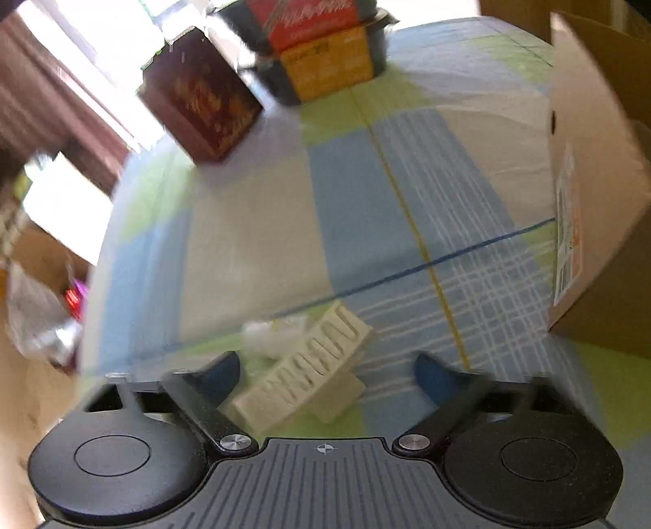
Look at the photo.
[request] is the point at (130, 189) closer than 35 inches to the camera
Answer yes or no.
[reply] Yes
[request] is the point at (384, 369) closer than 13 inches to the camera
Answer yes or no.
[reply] Yes
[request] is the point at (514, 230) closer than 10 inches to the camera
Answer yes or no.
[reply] Yes
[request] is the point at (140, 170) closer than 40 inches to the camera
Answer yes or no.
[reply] Yes
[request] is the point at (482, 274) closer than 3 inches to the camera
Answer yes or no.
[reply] No
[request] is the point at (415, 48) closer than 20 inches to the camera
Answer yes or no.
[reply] Yes
